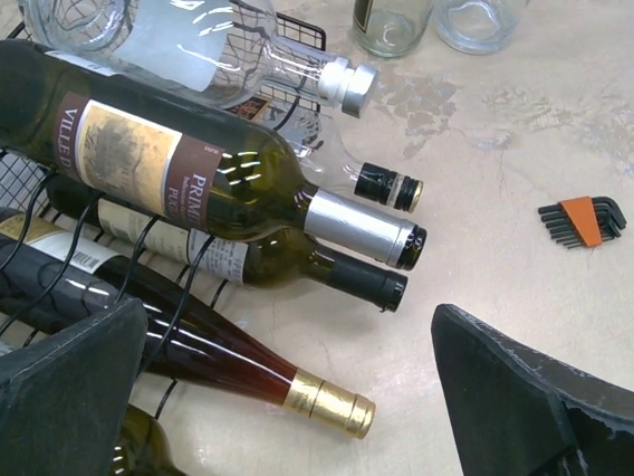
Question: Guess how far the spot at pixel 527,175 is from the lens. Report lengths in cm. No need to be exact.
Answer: roughly 49 centimeters

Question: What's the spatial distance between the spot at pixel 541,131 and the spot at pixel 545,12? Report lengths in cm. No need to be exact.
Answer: roughly 18 centimeters

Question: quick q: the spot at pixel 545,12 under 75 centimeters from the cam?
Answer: yep

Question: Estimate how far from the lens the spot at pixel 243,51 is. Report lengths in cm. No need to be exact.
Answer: roughly 31 centimeters

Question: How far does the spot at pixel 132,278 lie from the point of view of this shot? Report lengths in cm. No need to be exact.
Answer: roughly 35 centimeters

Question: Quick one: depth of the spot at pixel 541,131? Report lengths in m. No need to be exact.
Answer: roughly 0.51 meters

